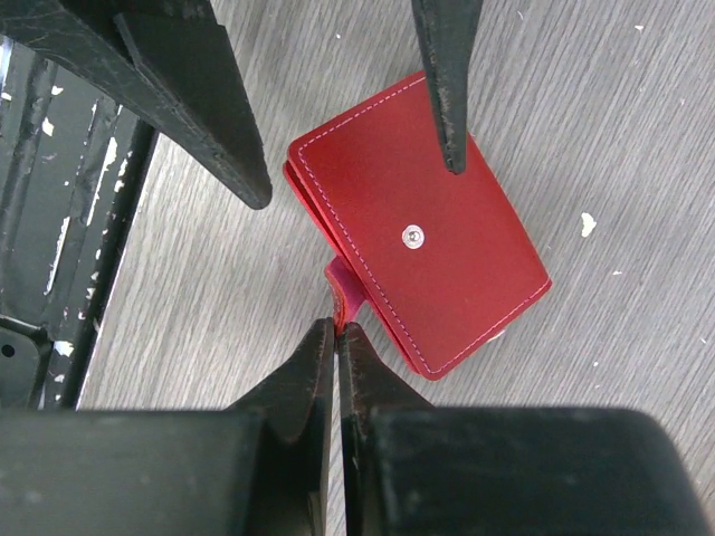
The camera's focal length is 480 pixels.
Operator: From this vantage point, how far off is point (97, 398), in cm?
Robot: Around 23.2 cm.
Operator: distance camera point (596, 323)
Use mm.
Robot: Around 228 mm.
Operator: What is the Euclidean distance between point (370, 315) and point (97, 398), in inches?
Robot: Around 5.5 in.
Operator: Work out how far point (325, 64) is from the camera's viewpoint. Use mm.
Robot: Around 203 mm.
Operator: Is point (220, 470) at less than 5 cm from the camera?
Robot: Yes.
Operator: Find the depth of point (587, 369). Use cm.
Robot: Around 23.3 cm.
